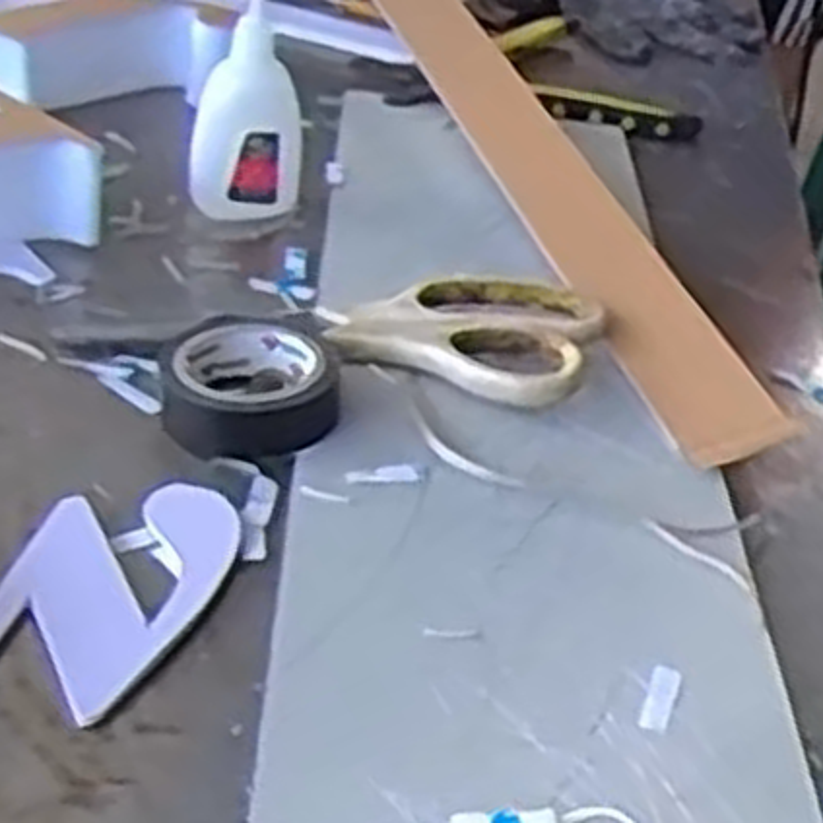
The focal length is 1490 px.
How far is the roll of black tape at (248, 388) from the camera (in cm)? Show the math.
Endpoints: (160, 388), (340, 388)
Actual size: about 5.8 cm
Apparent size = 340 - 160 = 180 px
Distance from the camera = focal length * actual size / apparent size = 1490 * 5.8 / 180 = 48.0 cm
